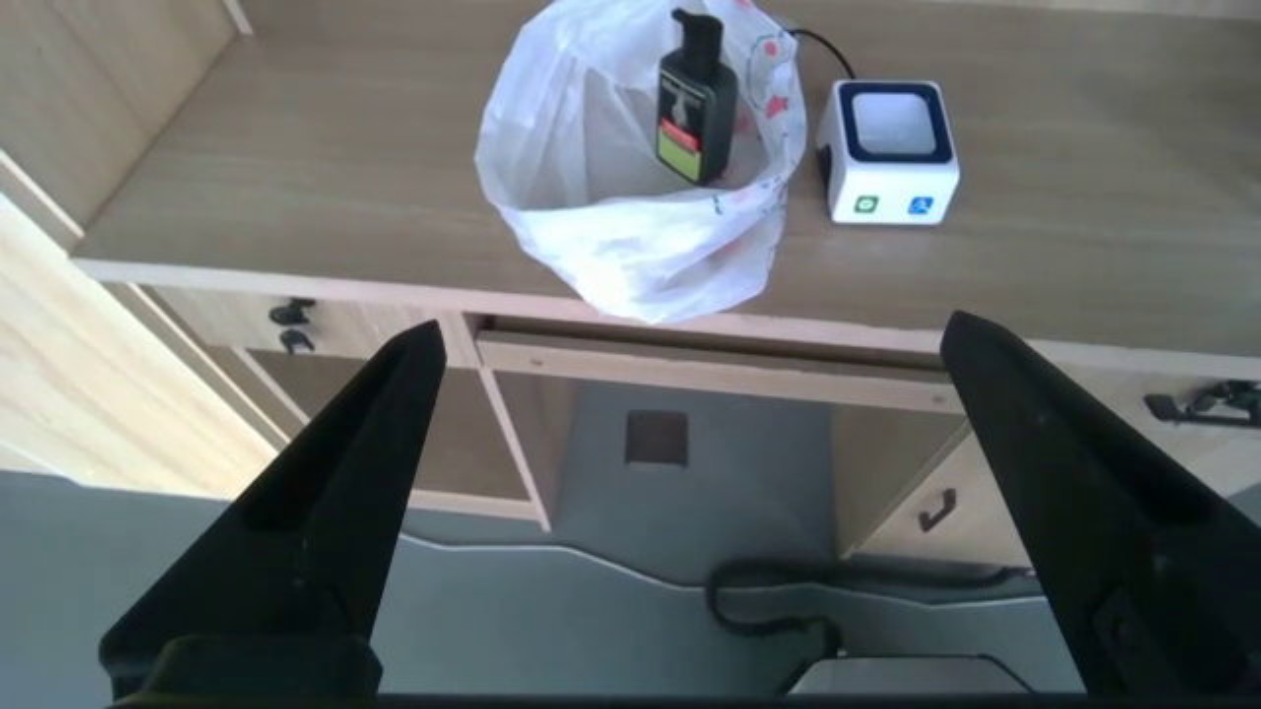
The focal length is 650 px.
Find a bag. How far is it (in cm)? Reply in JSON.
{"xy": [659, 245], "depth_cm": 45.8}
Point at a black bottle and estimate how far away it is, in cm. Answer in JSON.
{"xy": [698, 79], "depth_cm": 49.5}
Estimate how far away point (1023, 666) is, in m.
1.033
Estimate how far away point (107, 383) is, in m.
0.742
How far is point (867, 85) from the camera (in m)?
0.545
